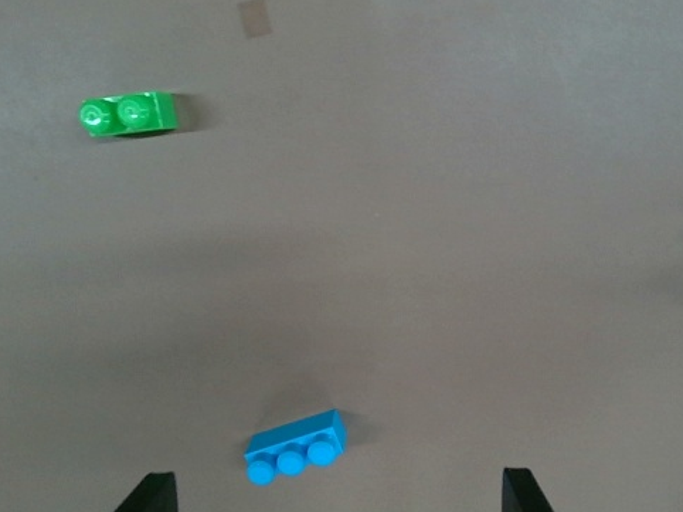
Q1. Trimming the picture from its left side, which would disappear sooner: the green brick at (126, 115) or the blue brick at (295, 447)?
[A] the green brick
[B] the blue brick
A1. A

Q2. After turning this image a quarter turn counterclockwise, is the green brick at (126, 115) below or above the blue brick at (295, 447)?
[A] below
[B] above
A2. A

